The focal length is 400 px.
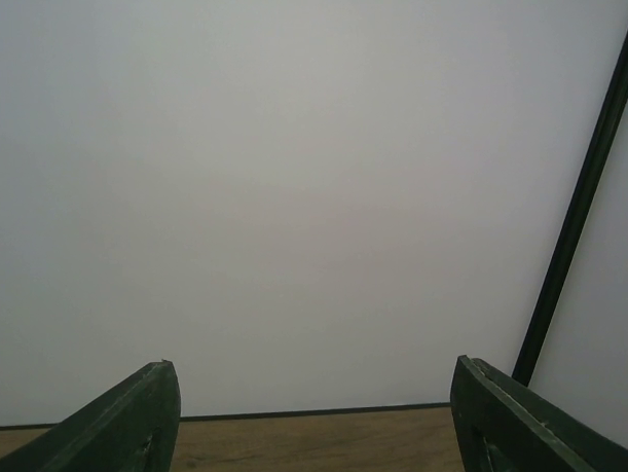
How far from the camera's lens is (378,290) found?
0.769 m

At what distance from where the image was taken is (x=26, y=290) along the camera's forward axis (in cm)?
55.6

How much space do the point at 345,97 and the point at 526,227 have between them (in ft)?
1.663

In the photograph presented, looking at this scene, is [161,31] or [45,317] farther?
[45,317]

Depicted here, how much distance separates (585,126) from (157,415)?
1012 millimetres

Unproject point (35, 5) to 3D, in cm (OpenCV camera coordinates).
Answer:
(-33.4, -27.6, 47.9)

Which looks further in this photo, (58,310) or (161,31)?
(58,310)

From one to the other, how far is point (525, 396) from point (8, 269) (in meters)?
0.655

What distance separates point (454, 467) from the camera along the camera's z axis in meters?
0.674

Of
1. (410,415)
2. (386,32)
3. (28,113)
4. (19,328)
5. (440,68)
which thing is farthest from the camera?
(410,415)

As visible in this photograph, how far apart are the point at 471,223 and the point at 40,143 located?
2.424 ft

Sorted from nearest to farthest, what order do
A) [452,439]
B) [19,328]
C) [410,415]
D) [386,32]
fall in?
[19,328], [386,32], [452,439], [410,415]

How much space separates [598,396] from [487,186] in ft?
1.587

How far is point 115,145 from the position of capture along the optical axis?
0.549 metres

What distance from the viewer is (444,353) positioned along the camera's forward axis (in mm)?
872

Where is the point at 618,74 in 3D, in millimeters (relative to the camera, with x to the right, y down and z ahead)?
(628, -333, 825)

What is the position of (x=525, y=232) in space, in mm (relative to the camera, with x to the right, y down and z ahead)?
(459, -7, 868)

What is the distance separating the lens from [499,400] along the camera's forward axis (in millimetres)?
71

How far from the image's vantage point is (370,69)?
648mm

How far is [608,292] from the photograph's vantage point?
2.678 feet

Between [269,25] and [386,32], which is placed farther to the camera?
[386,32]

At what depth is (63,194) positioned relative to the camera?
1.779 feet

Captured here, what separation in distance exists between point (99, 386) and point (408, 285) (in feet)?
1.856
